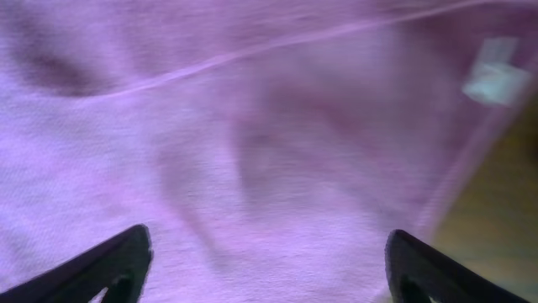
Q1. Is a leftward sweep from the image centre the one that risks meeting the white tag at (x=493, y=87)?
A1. No.

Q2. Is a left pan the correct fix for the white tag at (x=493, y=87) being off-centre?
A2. No.

